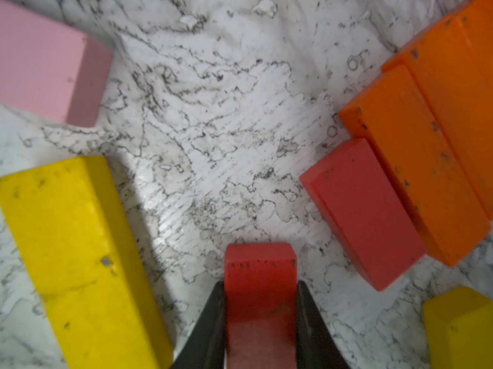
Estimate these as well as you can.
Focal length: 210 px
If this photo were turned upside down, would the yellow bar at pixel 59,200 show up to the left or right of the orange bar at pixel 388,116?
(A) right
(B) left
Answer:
(A)
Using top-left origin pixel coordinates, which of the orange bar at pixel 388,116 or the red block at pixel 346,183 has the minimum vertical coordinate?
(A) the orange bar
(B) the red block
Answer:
(A)
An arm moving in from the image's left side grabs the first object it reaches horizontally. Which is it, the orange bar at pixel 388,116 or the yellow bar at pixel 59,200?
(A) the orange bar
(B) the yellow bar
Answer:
(B)
